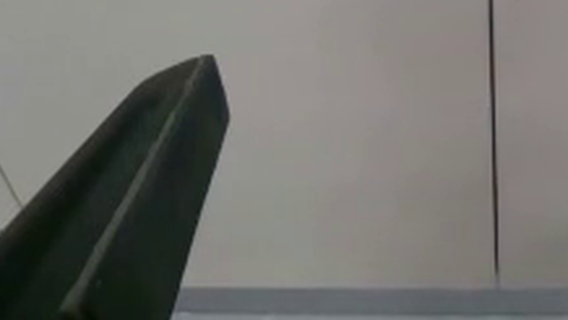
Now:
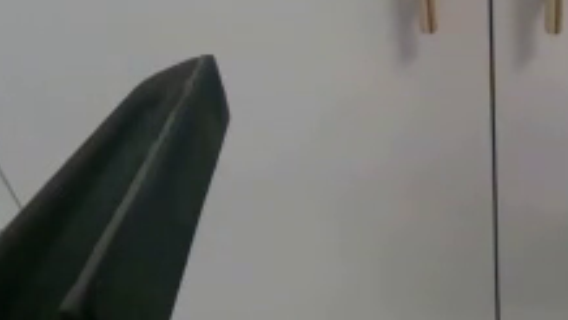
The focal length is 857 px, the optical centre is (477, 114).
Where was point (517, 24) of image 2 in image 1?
out of view
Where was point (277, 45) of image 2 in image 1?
out of view
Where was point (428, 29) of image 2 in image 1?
out of view
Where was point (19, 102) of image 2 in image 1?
out of view
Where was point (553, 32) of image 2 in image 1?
out of view
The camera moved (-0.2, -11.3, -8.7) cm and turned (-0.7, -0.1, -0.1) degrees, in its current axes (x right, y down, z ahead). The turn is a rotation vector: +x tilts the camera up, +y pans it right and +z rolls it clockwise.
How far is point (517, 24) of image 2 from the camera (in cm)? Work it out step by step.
Same point in image 1: out of view, so can't triangulate
Estimated depth ≈ 55.5 cm
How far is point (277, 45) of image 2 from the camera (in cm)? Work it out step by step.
Same point in image 1: out of view, so can't triangulate
Estimated depth ≈ 56.5 cm
